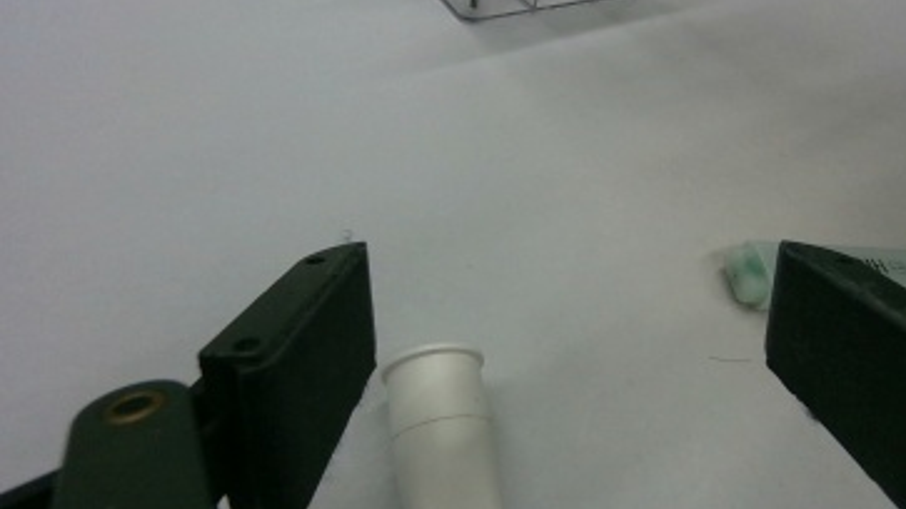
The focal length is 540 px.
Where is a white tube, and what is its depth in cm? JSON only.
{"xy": [443, 435], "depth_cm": 12.2}
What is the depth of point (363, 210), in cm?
18.5
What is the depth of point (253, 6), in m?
0.251
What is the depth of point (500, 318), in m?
0.169
